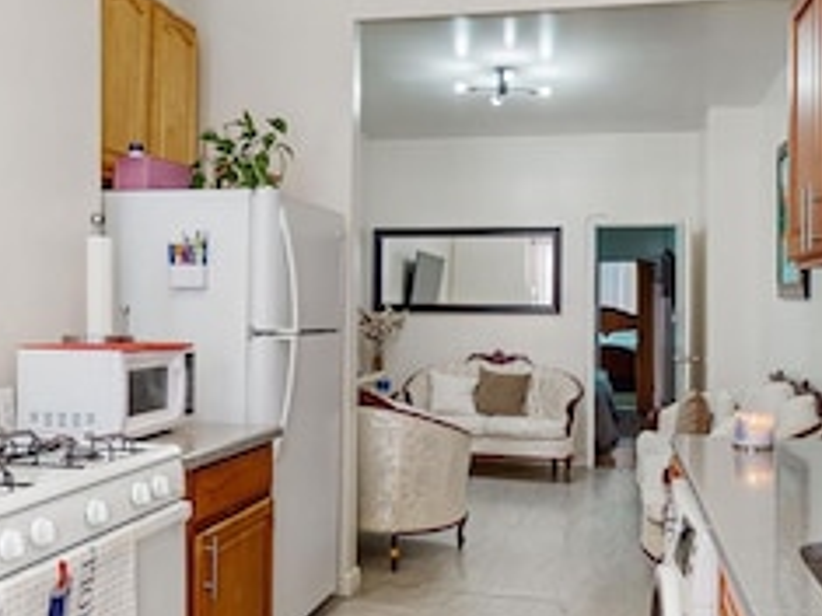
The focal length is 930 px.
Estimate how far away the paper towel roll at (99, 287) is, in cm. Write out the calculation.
Edge pixels: (101, 233), (101, 341)
Actual size ≈ 32.4 cm
Size in pixels = 341 - 233 = 108 px
Depth = focal length × actual size / size in pixels = 930 × 32.4 / 108 = 279.0 cm
